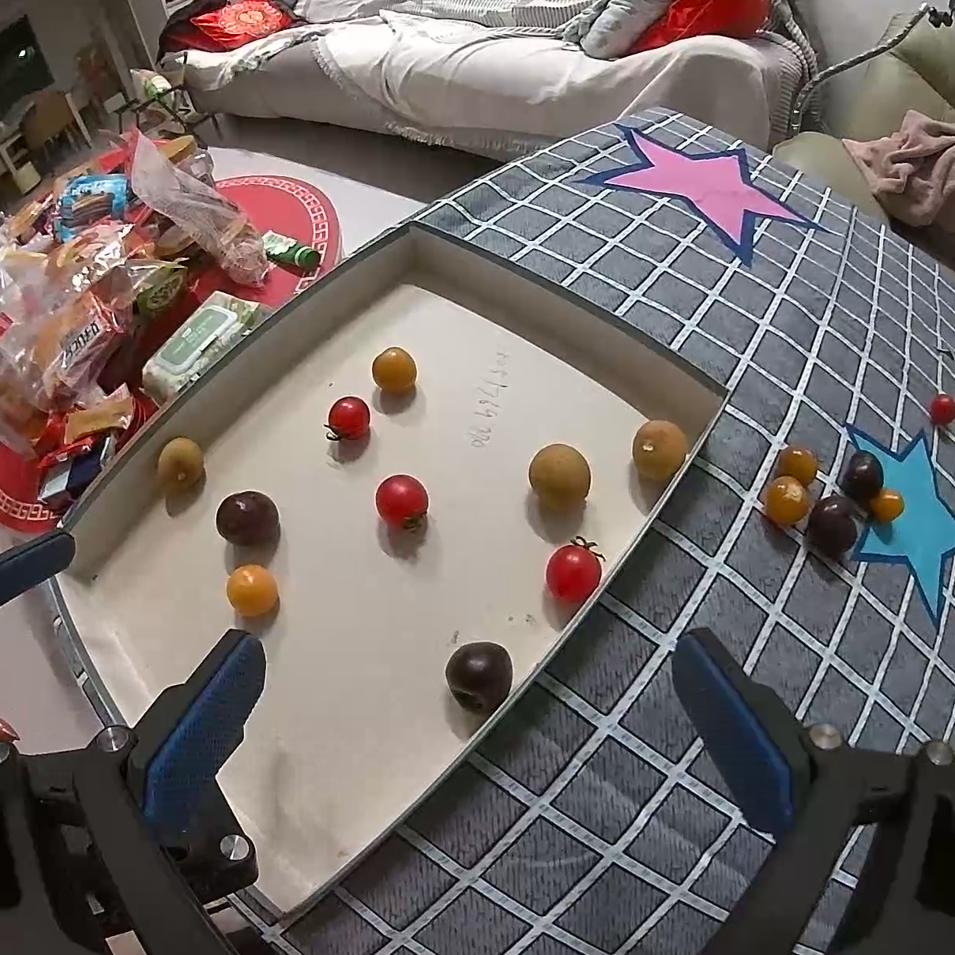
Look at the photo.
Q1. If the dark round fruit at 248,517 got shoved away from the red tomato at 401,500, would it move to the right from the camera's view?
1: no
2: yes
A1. 1

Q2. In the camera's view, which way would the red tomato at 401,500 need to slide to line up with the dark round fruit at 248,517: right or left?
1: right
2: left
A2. 2

